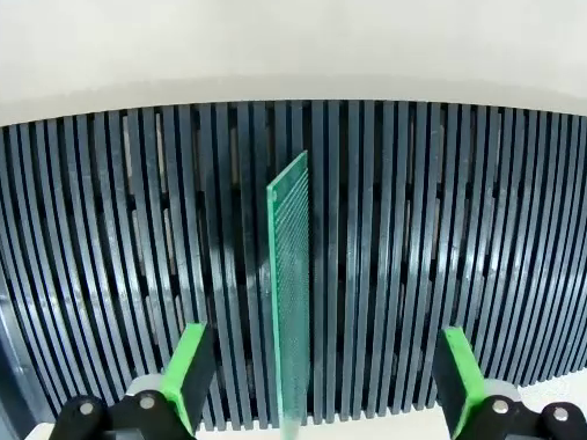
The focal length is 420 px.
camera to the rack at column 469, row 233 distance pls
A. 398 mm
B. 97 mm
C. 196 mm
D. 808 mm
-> C
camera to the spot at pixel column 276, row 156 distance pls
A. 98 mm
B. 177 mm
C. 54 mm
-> B
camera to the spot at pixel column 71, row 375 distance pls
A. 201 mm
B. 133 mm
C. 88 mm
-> A
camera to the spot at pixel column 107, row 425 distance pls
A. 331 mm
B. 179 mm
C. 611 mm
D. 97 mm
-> D
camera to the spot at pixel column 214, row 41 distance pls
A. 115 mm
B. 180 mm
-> B
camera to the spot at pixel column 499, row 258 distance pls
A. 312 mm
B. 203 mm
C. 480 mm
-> B
